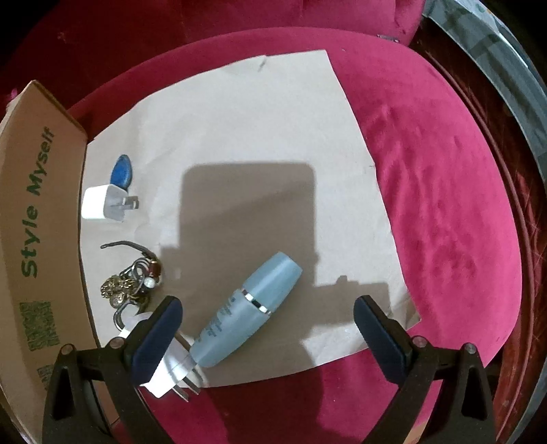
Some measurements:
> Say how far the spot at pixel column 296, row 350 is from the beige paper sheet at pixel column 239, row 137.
approximately 153mm
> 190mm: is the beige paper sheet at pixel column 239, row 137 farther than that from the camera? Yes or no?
no
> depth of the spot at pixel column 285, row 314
approximately 127mm
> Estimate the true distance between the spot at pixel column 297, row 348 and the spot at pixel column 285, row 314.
approximately 25mm
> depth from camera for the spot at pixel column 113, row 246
approximately 135mm
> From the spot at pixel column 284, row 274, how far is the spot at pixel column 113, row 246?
approximately 135mm
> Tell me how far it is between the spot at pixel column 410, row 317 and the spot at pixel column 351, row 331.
approximately 53mm
